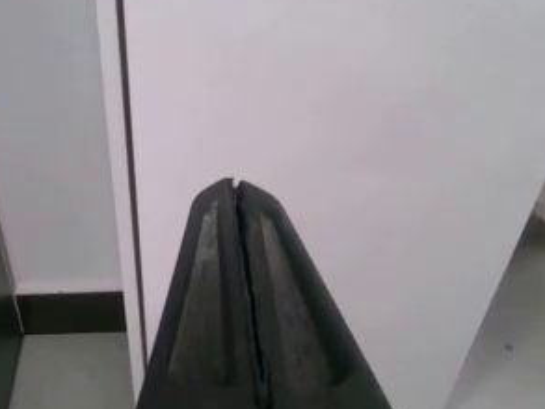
(1) From this vantage point, how far off is pixel column 298, row 25?
Solution: approximately 30.6 centimetres
(2) Of pixel column 84, row 396 and pixel column 402, row 233, which sits deeper in the scene?
Solution: pixel column 84, row 396
(3) Work out how far pixel column 337, row 186 is from the camera's viewpoint.
Solution: approximately 36.7 centimetres
(4) Tell me if pixel column 183, row 112 is beyond 50 centimetres from the camera.
Solution: no
